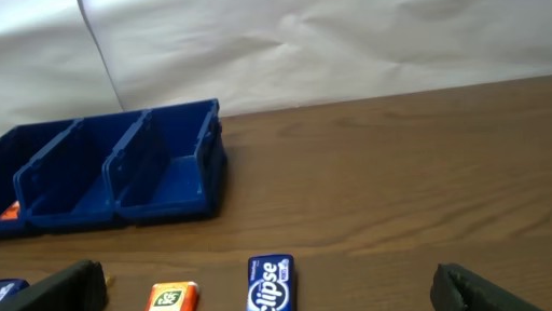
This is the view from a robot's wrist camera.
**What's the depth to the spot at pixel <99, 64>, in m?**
approximately 0.567m

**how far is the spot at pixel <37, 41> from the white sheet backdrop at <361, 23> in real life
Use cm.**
approximately 50.9cm

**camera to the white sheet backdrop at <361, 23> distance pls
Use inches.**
approximately 21.2in

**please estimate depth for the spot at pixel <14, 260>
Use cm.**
approximately 37.2cm

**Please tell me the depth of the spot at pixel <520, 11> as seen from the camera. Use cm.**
approximately 54.2cm

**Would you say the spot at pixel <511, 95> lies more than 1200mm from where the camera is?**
no

